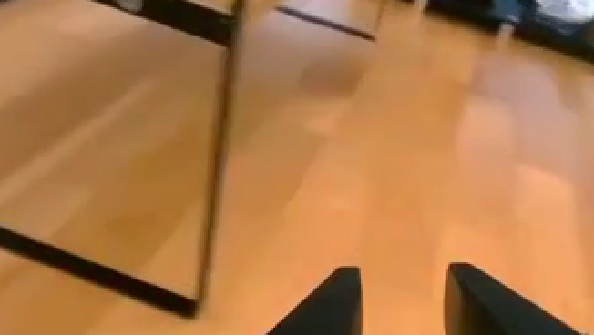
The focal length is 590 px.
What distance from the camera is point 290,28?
1.965 feet

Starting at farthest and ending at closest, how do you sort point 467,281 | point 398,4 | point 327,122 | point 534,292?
point 398,4 > point 327,122 > point 534,292 > point 467,281

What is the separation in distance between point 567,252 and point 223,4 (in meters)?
0.294

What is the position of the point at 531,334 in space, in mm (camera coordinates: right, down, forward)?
(31, 22, 74)

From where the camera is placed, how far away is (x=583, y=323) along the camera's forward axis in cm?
32.8

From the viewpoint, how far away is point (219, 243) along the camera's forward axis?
0.327 metres

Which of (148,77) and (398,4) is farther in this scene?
(398,4)

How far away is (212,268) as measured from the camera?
0.310 metres

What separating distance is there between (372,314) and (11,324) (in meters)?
0.169

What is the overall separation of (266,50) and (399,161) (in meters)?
0.180

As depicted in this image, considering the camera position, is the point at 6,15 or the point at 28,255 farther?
the point at 6,15

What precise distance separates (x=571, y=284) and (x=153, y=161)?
27.2cm

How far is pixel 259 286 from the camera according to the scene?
12.02 inches

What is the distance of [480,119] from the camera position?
1.692ft

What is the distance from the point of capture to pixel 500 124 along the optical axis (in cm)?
51.8

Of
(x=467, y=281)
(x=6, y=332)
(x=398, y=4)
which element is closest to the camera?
(x=467, y=281)

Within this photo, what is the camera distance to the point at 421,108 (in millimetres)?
513

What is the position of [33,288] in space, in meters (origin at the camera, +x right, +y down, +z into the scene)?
(-0.121, 0.056, 0.278)

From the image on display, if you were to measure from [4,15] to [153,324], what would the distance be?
0.337m

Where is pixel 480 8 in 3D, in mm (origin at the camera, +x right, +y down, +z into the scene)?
(225, -195, 717)

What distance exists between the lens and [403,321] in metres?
0.304

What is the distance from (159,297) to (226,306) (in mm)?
33

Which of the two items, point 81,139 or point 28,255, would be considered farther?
point 81,139
